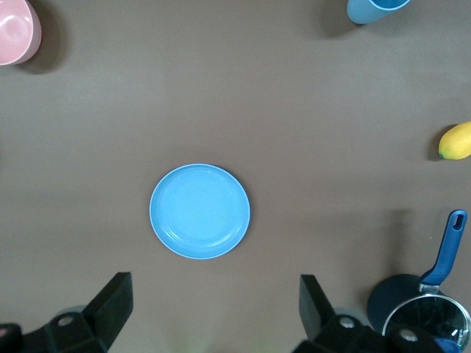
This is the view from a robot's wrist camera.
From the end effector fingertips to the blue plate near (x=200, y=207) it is 41.7 centimeters.
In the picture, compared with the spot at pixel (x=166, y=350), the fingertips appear higher.
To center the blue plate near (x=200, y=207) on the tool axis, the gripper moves 6.0 centimeters left and 4.9 centimeters down.
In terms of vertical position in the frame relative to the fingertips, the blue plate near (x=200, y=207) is further up.
